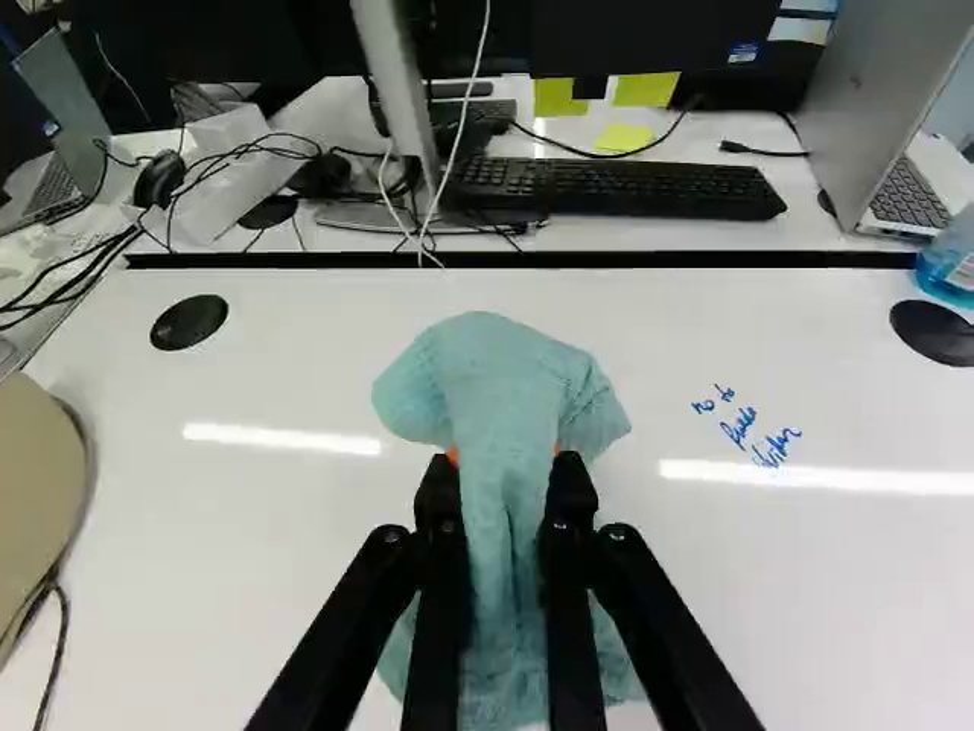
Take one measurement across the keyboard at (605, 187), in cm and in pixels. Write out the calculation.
Real size ≈ 40.7 cm
Opposite edges: (456, 182), (777, 194)
Size in the image = sqrt((777 - 456)^2 + (194 - 182)^2) = 321 px
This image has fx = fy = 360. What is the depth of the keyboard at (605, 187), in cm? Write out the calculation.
Depth = focal length * real size / size in the image = 360 * 40.7 / 321 = 45.6 cm
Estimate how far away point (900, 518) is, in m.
0.263
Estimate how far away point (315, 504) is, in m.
0.294
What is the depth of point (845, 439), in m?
0.300
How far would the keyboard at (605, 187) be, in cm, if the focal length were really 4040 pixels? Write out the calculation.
Depth = focal length * real size / size in the image = 4040 * 40.7 / 321 = 512.2 cm
